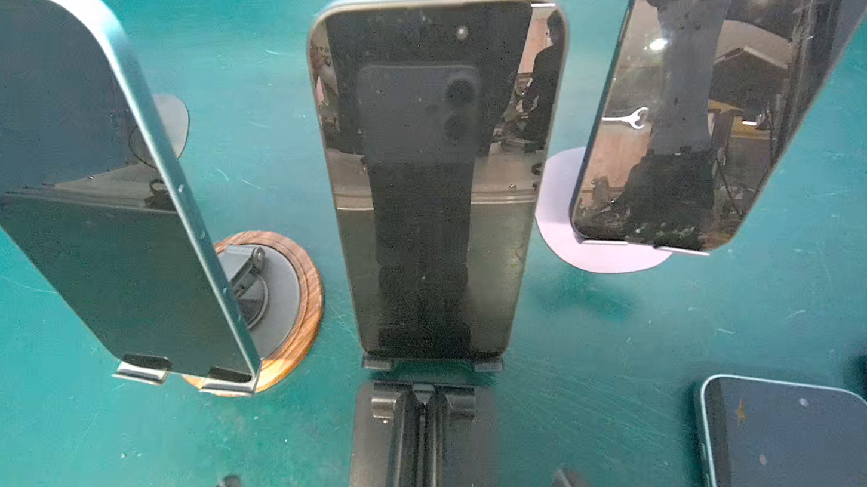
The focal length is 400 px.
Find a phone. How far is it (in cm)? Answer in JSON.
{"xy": [435, 71], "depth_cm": 11.2}
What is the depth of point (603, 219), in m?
0.19
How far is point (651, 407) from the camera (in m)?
0.20
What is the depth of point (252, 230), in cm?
25.3
